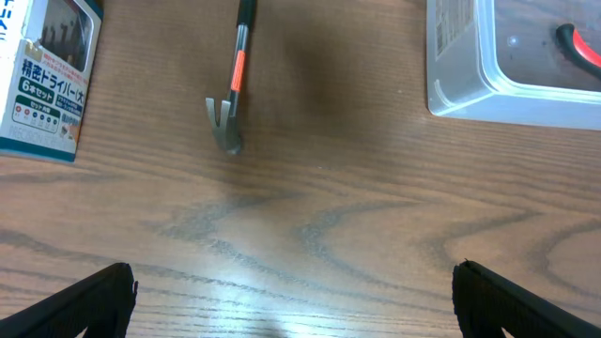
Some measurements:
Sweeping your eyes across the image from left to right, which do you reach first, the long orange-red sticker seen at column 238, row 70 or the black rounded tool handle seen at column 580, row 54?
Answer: The long orange-red sticker.
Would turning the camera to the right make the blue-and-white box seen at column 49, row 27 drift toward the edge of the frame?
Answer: Yes.
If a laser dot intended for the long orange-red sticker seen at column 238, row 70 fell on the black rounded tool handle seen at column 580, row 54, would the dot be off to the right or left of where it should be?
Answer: Right.
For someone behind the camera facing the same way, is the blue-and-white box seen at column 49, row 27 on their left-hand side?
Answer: Yes.
